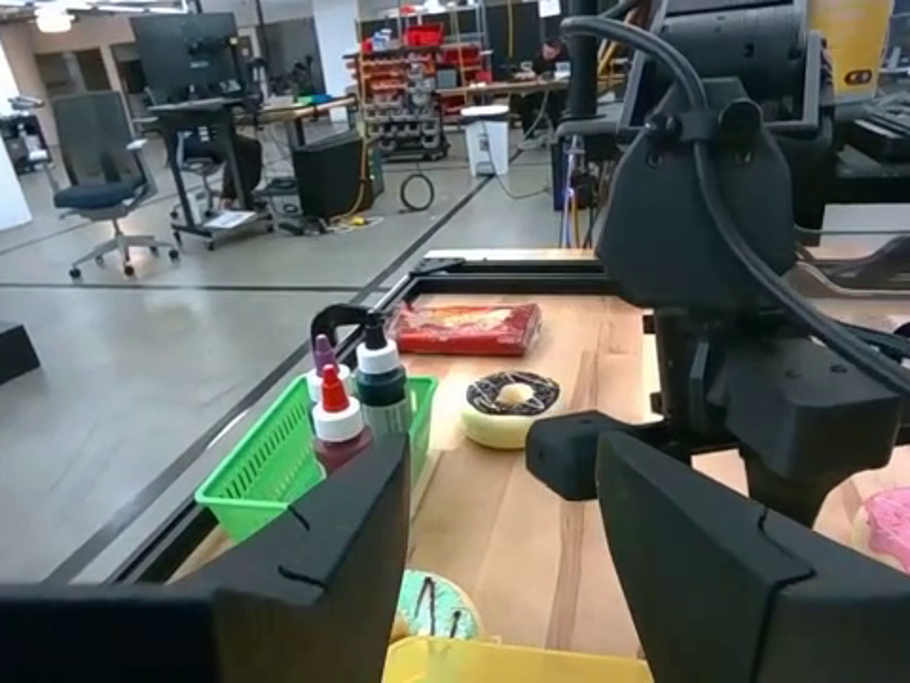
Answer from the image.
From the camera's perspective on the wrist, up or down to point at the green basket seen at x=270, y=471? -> down
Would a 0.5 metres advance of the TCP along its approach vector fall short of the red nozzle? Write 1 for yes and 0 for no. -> 0
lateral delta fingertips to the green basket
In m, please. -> left by 0.138 metres
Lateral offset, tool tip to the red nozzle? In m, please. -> left by 0.075 metres
